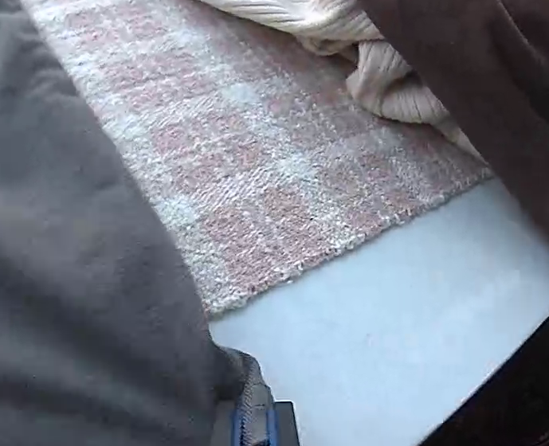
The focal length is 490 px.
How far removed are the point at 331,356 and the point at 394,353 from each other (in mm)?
25

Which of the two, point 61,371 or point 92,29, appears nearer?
point 61,371

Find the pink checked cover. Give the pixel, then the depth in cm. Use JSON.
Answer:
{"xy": [225, 130], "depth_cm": 19.0}

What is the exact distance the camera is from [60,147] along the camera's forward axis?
0.16 metres

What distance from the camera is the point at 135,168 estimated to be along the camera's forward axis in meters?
0.17

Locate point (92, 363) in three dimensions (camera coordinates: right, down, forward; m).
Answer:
(-0.053, 0.040, 0.131)

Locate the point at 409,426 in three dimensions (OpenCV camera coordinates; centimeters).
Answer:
(4.8, 6.9, 15.5)

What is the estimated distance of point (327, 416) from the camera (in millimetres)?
148

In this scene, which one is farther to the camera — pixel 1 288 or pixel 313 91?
pixel 313 91

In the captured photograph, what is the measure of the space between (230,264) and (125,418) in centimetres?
6.1

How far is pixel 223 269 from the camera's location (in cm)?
16.2

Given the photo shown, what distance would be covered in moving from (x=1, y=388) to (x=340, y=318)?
0.371 feet

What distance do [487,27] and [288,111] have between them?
0.307ft

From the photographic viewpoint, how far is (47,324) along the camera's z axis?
0.433 feet

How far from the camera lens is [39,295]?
0.13 meters

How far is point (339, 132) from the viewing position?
20.8 cm

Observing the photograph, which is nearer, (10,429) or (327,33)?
(10,429)

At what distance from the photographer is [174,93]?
19.2 centimetres
